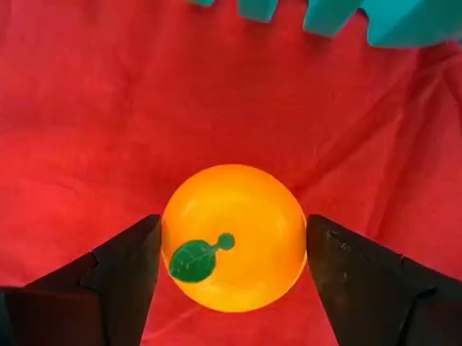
Suppose a half-photo thumbnail must include the part of the red cloth at (85, 97). Which half, left or right, should it show? -> left
Rotating the image by a half turn, which half holds the red cloth at (85, 97), left or right? -> right
